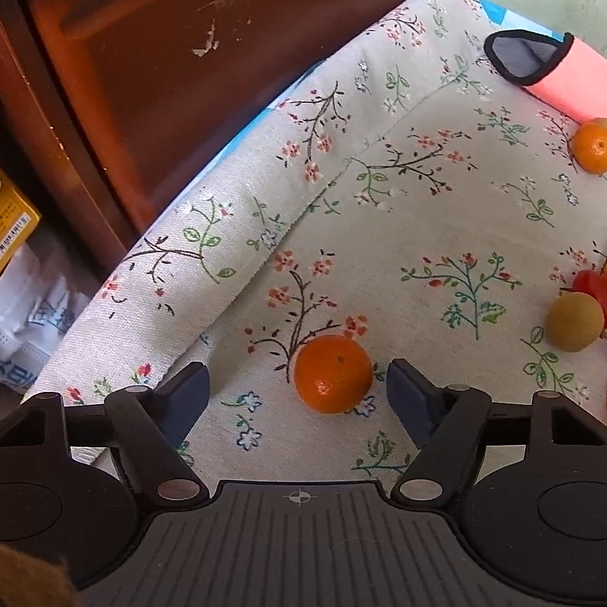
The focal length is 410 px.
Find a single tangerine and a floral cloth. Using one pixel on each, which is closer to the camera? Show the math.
Single tangerine: pixel (332, 373), depth ~ 14.4 cm
Floral cloth: pixel (412, 197), depth ~ 21.1 cm
Depths: 14.4 < 21.1
Answer: single tangerine
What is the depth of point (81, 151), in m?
0.147
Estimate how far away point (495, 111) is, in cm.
25.1
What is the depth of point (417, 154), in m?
0.228
